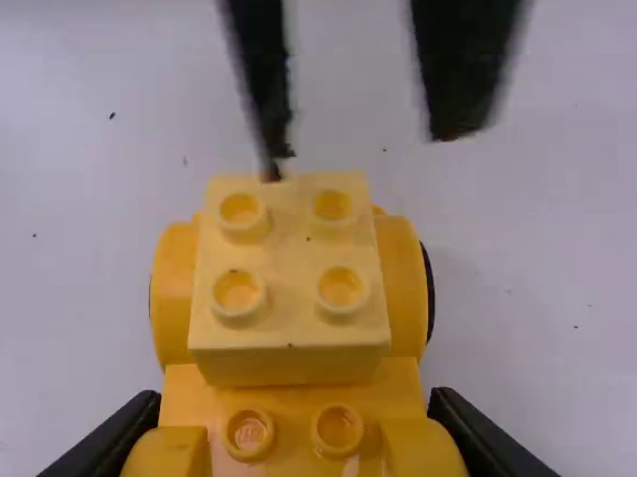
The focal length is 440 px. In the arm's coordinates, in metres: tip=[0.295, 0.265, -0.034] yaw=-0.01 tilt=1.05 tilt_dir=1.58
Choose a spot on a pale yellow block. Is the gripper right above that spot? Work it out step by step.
Pale yellow block: pixel (289, 245)
Where the gripper would land: (302, 415)
Error right in the picture ≈ -0.001 m
Error up in the picture ≈ 0.021 m
Picture right, in the arm's axes = (cos(yaw), sin(yaw)) = (cos(-0.01), sin(-0.01)) = (1.000, -0.010)
Picture up, in the arm's axes = (-sin(yaw), cos(yaw)) = (0.010, 1.000)
Move = error right * picture right + error up * picture up = -0.001 * (1.000, -0.010) + 0.021 * (0.010, 1.000) = (-0.001, 0.021) m
Target = tip + move = (0.295, 0.265) + (-0.001, 0.021) = (0.294, 0.286) m
Distance to move = sqrt((-0.001)^2 + 0.021^2) = 0.021 m
Lined up (within 0.02 m)? 0.021 >= 0.02, so no
